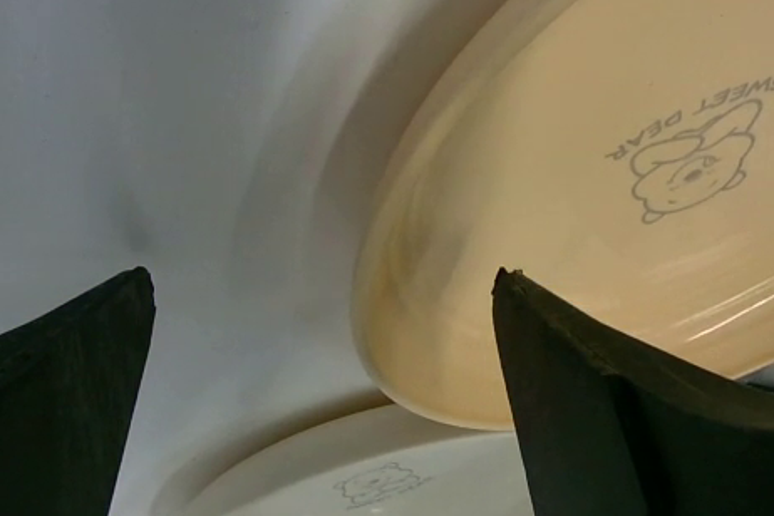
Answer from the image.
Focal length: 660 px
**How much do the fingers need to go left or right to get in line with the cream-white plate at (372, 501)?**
right: 17 mm

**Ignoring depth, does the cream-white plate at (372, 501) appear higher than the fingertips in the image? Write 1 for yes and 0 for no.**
0

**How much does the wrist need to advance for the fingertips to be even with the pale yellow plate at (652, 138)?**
33 mm

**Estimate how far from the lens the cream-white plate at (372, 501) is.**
308 mm

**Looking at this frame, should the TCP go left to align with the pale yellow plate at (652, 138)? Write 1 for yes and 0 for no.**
0

